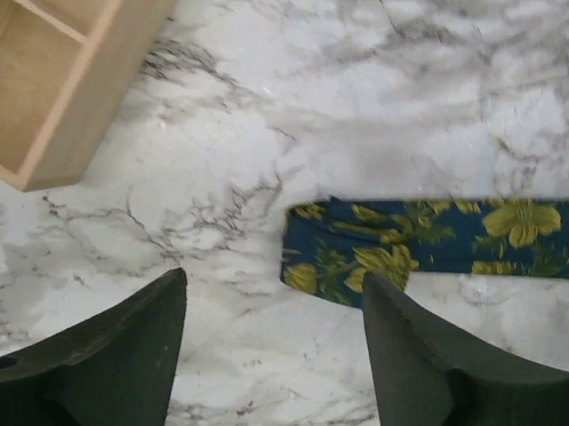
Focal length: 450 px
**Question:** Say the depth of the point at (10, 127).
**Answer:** Approx. 27.1 cm.

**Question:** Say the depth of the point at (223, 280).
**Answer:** Approx. 27.9 cm.

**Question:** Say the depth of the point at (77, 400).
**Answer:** Approx. 7.5 cm.

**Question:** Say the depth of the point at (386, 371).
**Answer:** Approx. 11.0 cm.

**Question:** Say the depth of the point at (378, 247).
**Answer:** Approx. 22.0 cm.

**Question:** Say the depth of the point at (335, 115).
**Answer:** Approx. 26.0 cm.

